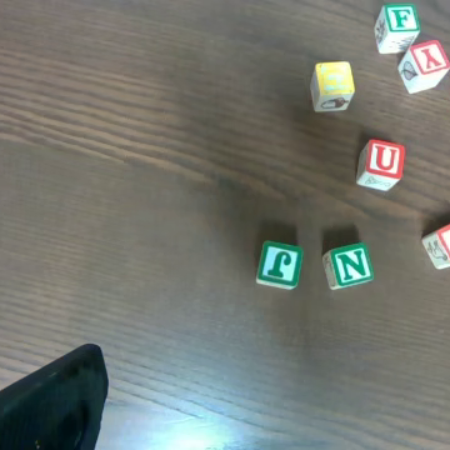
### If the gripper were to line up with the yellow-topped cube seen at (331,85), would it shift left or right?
right

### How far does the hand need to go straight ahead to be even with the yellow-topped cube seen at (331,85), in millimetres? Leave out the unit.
293

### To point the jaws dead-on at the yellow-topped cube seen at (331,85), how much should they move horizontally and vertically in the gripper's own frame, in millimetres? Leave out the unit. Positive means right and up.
(39, 27)

